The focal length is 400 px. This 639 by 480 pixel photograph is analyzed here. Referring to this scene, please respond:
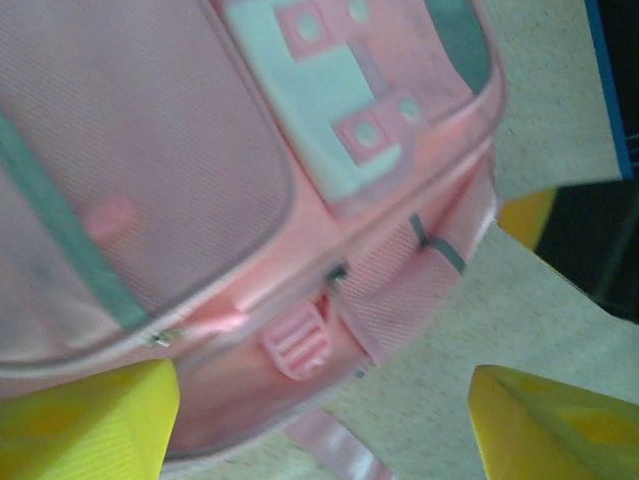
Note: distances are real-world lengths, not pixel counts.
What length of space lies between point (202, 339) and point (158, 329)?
29 mm

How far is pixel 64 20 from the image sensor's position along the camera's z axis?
14.6 cm

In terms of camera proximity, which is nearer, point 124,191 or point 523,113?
point 124,191

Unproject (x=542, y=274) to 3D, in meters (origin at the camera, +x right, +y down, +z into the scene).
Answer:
(0.221, 0.034, 0.391)

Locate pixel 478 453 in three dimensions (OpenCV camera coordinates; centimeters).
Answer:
(13.0, 17.5, 32.2)

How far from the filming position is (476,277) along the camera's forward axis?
342 millimetres

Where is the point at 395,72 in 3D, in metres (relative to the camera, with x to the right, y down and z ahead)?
(0.042, -0.094, 0.220)

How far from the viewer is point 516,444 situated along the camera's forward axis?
73 mm

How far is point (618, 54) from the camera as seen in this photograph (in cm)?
53.3

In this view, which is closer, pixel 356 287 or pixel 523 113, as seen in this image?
pixel 356 287

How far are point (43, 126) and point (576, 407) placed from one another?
17.7 centimetres

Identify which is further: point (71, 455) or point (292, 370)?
point (292, 370)

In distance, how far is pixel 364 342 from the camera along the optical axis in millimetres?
226

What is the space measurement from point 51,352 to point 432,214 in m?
0.213

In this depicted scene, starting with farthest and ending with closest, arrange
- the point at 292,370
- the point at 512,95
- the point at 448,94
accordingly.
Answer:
the point at 512,95 > the point at 448,94 > the point at 292,370

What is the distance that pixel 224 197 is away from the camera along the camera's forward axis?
0.544ft

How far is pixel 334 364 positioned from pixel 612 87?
1.893ft

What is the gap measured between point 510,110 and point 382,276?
0.270 m

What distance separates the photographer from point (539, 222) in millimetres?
199

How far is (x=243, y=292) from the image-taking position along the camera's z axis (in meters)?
0.177

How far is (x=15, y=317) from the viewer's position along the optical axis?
131 mm

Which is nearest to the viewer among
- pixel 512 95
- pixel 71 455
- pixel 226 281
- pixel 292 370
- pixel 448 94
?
pixel 71 455

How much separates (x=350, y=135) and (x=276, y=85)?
4.4cm
